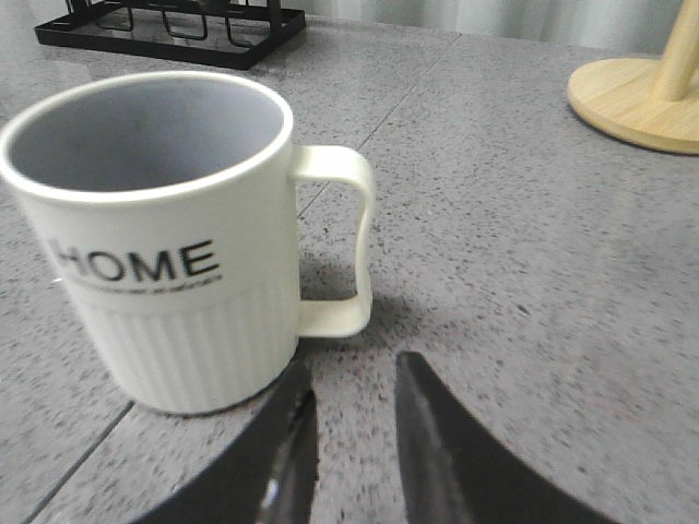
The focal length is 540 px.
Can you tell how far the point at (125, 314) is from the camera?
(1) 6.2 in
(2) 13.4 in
(1) 6.2 in
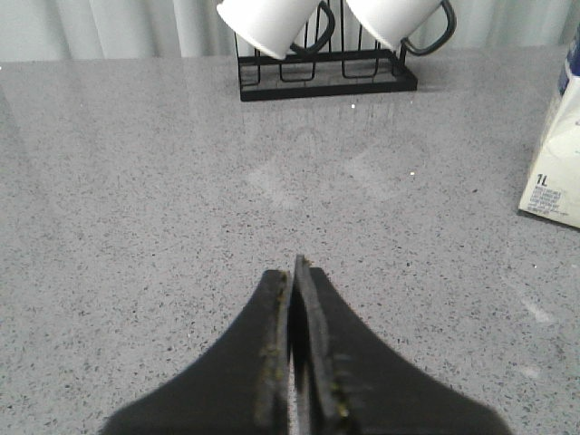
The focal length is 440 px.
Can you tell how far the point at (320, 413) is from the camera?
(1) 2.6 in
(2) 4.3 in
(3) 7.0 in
(1) 2.6 in
